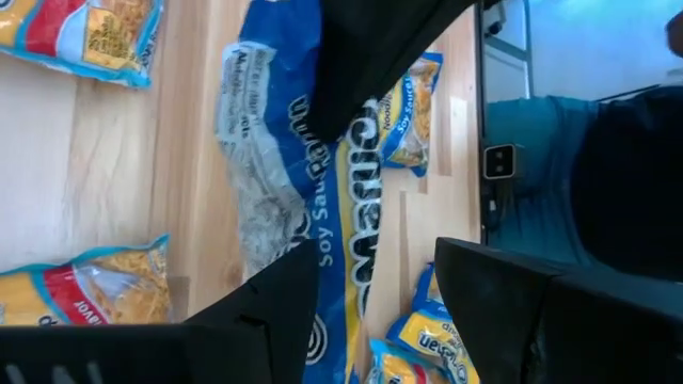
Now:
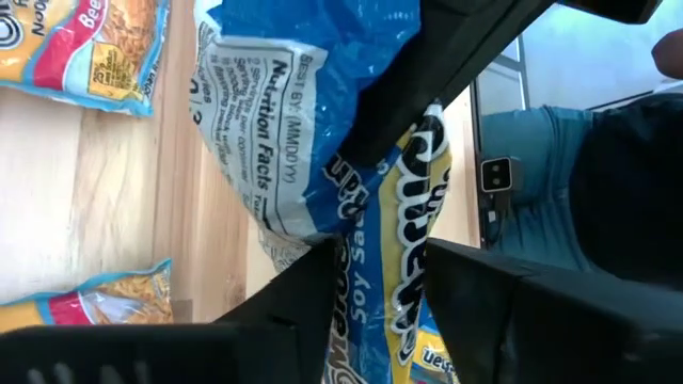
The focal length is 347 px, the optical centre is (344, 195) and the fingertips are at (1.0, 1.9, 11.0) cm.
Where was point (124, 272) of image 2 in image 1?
[120, 246]
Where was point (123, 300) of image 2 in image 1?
[119, 274]
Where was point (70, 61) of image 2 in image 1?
[64, 26]
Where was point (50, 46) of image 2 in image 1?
[43, 9]
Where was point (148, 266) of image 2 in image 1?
[145, 241]
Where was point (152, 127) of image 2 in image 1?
[149, 100]
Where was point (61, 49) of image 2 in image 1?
[54, 13]
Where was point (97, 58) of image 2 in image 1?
[92, 24]
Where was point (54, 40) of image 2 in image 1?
[48, 2]
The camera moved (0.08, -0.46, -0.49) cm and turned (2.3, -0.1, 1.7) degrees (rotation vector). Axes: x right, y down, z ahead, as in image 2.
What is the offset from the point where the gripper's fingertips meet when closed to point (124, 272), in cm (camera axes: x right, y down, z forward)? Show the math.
Match in image 1: (120, 246)
Lens distortion: small
With the camera's turn undone = (120, 246) rotated by (-2.3, 0.1, -1.7) degrees = (121, 267)
Disparity in y = 267 - 272 = -5 px, too small to triangulate
Depth by eye ≈ 24.7 cm
Right of the camera ≈ -15.9 cm
Down from the camera ≈ 5.6 cm
From the fingertips = (right, down, depth) - fingertips = (-15.9, 5.6, 24.7) - (1.0, 1.9, 11.0) = (-16.9, 3.7, 13.7) cm
Between the fingers? no
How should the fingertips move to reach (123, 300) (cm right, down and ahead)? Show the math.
Match in image 1: (119, 274)
Lens distortion: small
With the camera's turn undone = (119, 274) rotated by (-2.3, 0.1, -1.7) degrees = (120, 295)
Disparity in y = 295 - 300 = -5 px, too small to triangulate
Depth by eye ≈ 23.7 cm
Right of the camera ≈ -15.3 cm
Down from the camera ≈ 7.3 cm
From the fingertips = (right, down, depth) - fingertips = (-15.3, 7.3, 23.7) - (1.0, 1.9, 11.0) = (-16.3, 5.4, 12.7) cm
Between the fingers? no
